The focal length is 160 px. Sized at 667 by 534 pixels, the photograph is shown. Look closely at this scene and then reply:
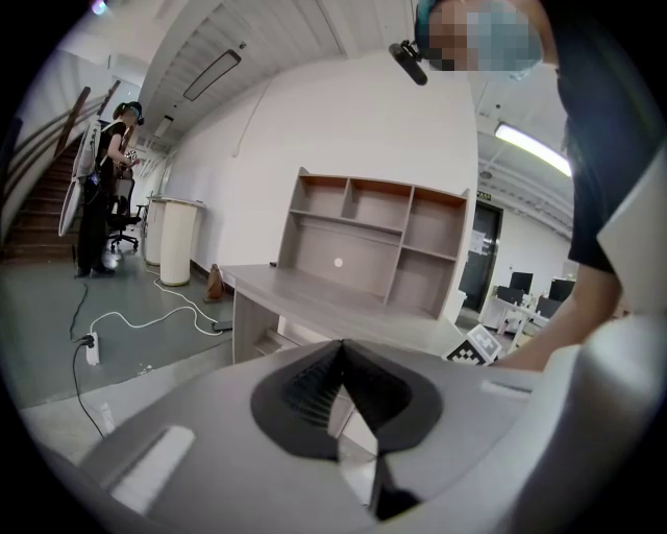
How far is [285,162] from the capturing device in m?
1.019

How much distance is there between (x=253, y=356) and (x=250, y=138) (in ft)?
6.088

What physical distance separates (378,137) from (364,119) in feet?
0.642

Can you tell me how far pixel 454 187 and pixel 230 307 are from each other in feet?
5.452

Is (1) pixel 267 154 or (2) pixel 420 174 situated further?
(1) pixel 267 154

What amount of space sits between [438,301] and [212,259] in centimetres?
190.5

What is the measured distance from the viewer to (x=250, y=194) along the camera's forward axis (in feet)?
3.761

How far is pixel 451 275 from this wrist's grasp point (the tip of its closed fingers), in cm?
68.5

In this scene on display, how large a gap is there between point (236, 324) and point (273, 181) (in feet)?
3.269

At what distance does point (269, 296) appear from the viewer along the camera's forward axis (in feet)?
1.678

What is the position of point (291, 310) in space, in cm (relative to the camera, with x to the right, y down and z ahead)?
(-14.9, 15.4, 50.4)

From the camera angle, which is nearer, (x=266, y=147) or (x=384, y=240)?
(x=384, y=240)

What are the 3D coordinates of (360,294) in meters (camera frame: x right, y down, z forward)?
(0.118, 0.146, 0.745)

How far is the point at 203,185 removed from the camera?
1.475m

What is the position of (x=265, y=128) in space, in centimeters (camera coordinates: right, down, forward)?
(-64.9, -125.3, 110.6)

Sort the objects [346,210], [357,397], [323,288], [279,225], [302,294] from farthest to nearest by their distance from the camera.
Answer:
[279,225], [346,210], [323,288], [302,294], [357,397]

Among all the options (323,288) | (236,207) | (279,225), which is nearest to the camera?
(323,288)

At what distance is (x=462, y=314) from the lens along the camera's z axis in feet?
9.209

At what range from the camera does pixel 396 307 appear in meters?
0.672

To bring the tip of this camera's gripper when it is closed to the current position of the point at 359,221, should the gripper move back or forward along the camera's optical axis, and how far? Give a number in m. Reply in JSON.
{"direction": "forward", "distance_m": 0.603}

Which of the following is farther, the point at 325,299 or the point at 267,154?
the point at 267,154

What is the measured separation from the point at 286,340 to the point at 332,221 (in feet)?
2.441

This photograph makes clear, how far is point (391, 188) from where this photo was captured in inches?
27.75

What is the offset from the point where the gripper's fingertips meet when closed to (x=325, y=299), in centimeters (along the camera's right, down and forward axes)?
(-4.5, 7.7, 45.9)

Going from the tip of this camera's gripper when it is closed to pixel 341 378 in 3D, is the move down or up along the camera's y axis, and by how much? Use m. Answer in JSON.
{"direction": "down", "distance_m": 0.032}

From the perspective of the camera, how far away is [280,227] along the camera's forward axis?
3.387 ft

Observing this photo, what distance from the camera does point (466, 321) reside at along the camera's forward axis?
2.605 meters
